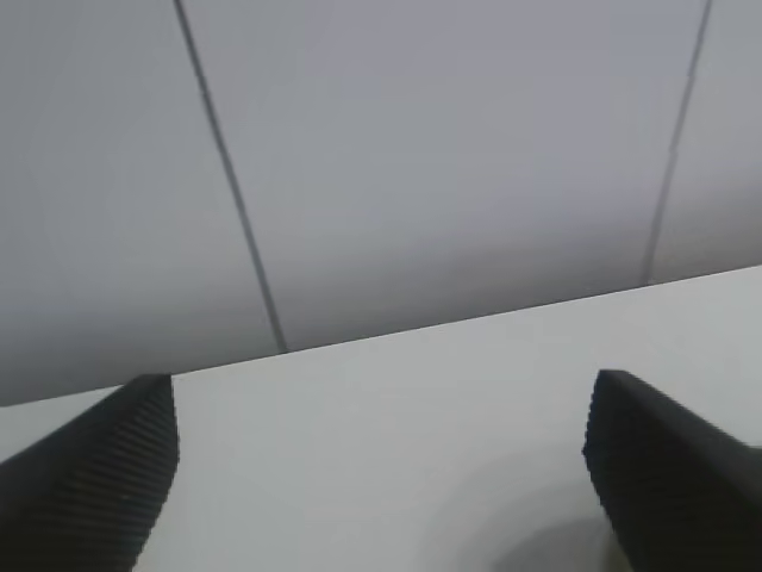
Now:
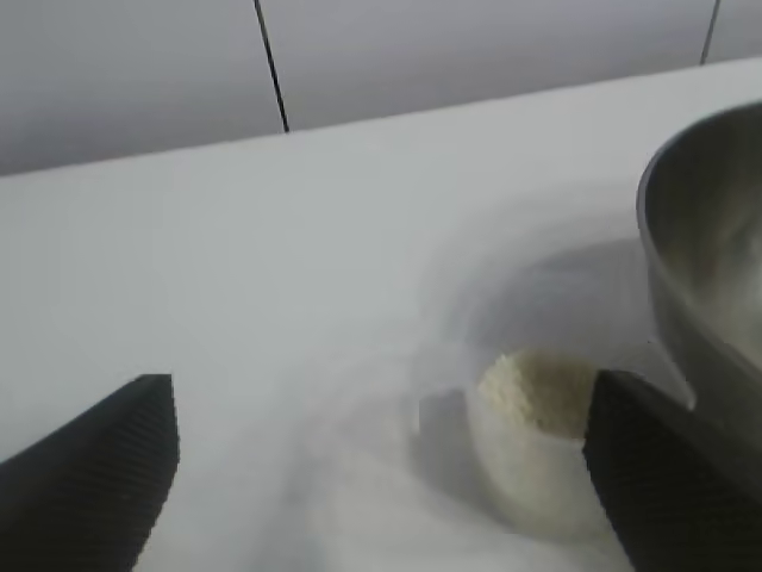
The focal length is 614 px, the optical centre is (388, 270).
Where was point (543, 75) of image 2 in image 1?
[529, 285]
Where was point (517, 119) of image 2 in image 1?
[508, 372]
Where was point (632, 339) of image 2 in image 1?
out of view
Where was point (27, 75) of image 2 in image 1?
[62, 316]
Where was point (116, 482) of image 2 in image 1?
on the gripper
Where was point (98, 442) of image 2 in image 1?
on the gripper
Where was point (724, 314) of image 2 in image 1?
out of view
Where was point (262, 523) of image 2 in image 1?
out of view
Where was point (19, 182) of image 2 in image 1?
hidden
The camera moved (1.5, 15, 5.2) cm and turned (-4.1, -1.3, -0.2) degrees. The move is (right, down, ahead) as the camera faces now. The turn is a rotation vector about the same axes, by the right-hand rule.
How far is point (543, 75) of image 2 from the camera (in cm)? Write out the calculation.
In image 1: (529, 285)
Lens distortion: small
Without the rotation = (529, 285) rotated by (4.1, 1.3, 0.2) degrees = (544, 242)
Disparity in y = 242 - 75 = 167 px
Pixels from centre = 242 - 270 = -28 px
Depth = (focal length · move down - pixels from centre · move ahead) / disparity = (614 · 15 - (-28) · 5.2) / 167 = (9210 - (-145.6)) / 167 = 9355.6 / 167 = 56.0 cm
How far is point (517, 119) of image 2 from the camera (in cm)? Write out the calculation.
In image 1: (508, 372)
Lens distortion: small
Without the rotation = (508, 372) rotated by (4.1, 1.3, 0.2) degrees = (521, 328)
Disparity in y = 328 - 119 = 209 px
Pixels from centre = 328 - 270 = 58 px
Depth = (focal length · move down - pixels from centre · move ahead) / disparity = (614 · 15 - 58 · 5.2) / 209 = (9210 - 301.6) / 209 = 8908.4 / 209 = 42.6 cm
